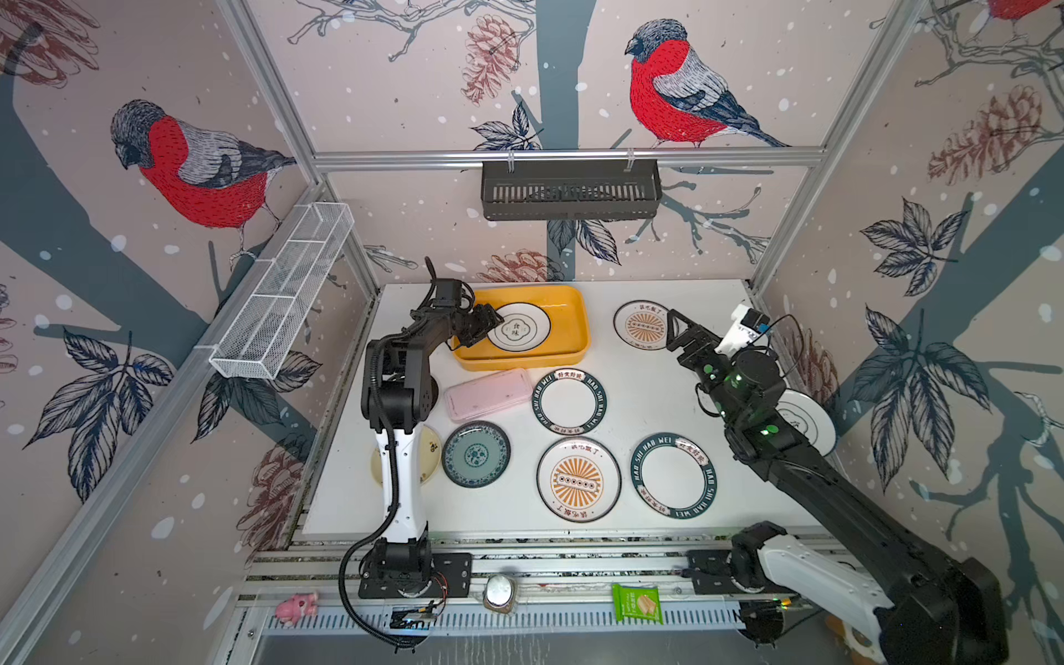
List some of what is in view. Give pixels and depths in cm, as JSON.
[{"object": "large green rim plate", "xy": [673, 474], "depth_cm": 86.1}, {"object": "teal patterned plate", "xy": [475, 454], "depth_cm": 89.3}, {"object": "green snack packet", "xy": [639, 603], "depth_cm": 70.3}, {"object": "white wire mesh shelf", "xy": [255, 347], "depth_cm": 70.3}, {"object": "small green rim plate", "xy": [567, 400], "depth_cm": 97.4}, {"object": "large orange sunburst plate", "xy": [579, 480], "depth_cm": 85.2}]
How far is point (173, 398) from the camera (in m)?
0.580
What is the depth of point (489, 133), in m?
0.928
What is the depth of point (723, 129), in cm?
92.2
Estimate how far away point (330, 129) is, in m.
0.907
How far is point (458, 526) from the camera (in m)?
0.817
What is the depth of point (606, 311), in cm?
115.4
